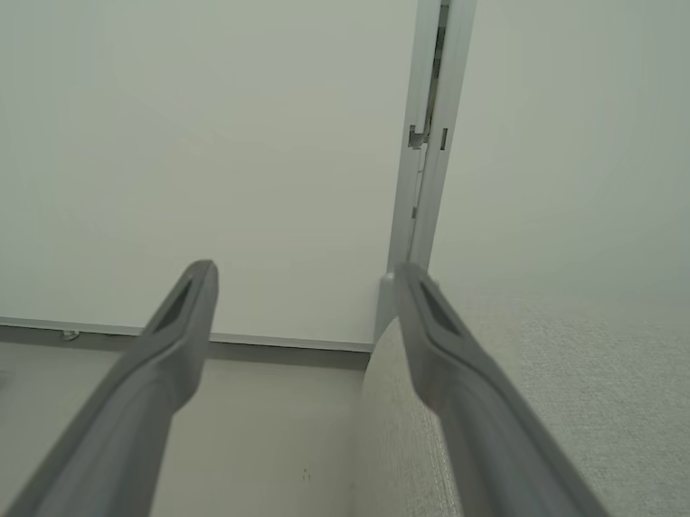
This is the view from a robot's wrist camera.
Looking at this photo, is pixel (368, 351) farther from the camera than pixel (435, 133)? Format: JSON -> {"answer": true}
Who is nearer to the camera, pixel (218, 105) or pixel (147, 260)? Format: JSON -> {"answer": "pixel (218, 105)"}
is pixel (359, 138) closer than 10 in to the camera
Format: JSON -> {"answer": false}
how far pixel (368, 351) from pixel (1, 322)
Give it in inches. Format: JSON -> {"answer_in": 30.5}
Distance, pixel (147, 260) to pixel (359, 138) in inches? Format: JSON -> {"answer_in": 17.8}
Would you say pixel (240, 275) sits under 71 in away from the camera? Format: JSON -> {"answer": true}
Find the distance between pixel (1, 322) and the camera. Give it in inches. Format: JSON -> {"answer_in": 33.7}
